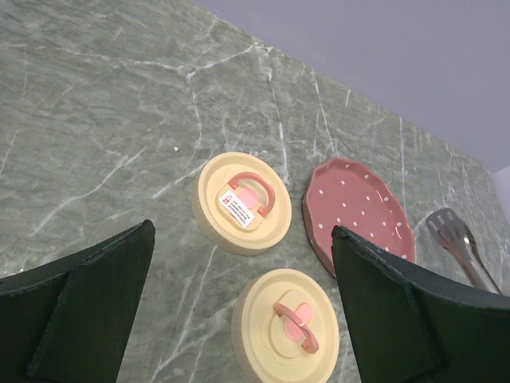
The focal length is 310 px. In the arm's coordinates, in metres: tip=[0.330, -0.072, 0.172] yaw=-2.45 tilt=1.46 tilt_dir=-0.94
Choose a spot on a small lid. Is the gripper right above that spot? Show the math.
Small lid: pixel (288, 342)
Going straight down, the gripper lands at: (153, 298)
Offset right in the image ≈ 0.127 m
Offset up in the image ≈ -0.026 m
Image right, in the arm's axes = (cos(yaw), sin(yaw)) = (cos(-2.45), sin(-2.45)) = (-0.770, -0.638)
Image up, in the arm's axes = (-sin(yaw), cos(yaw)) = (0.638, -0.770)
Move = offset right × image right + offset up × image up = 0.127 × (-0.770, -0.638) + (-0.026) × (0.638, -0.770) = (-0.114, -0.061) m
Goal = tip + move = (0.330, -0.072) + (-0.114, -0.061) = (0.216, -0.133) m
Distance to move = √((-0.114)² + (-0.061)²) = 0.129 m
Lined up (within 0.02 m)? 0.129 ≥ 0.02, so no
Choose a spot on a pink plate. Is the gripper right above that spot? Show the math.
Pink plate: pixel (346, 195)
Going straight down, the gripper lands at: (153, 298)
Offset right in the image ≈ 0.236 m
Offset up in the image ≈ 0.172 m
Image right, in the arm's axes = (cos(yaw), sin(yaw)) = (cos(-2.45), sin(-2.45)) = (-0.770, -0.638)
Image up, in the arm's axes = (-sin(yaw), cos(yaw)) = (0.638, -0.770)
Move = offset right × image right + offset up × image up = 0.236 × (-0.770, -0.638) + 0.172 × (0.638, -0.770) = (-0.072, -0.283) m
Goal = tip + move = (0.330, -0.072) + (-0.072, -0.283) = (0.258, -0.355) m
Distance to move = √((-0.072)² + (-0.283)²) = 0.292 m
Lined up (within 0.02 m)? 0.292 ≥ 0.02, so no
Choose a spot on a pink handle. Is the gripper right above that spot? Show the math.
Pink handle: pixel (311, 345)
Going straight down, the gripper lands at: (153, 298)
Offset right in the image ≈ 0.137 m
Offset up in the image ≈ -0.029 m
Image right, in the arm's axes = (cos(yaw), sin(yaw)) = (cos(-2.45), sin(-2.45)) = (-0.770, -0.638)
Image up, in the arm's axes = (-sin(yaw), cos(yaw)) = (0.638, -0.770)
Move = offset right × image right + offset up × image up = 0.137 × (-0.770, -0.638) + (-0.029) × (0.638, -0.770) = (-0.124, -0.065) m
Goal = tip + move = (0.330, -0.072) + (-0.124, -0.065) = (0.206, -0.137) m
Distance to move = √((-0.124)² + (-0.065)²) = 0.140 m
Lined up (within 0.02 m)? 0.140 ≥ 0.02, so no
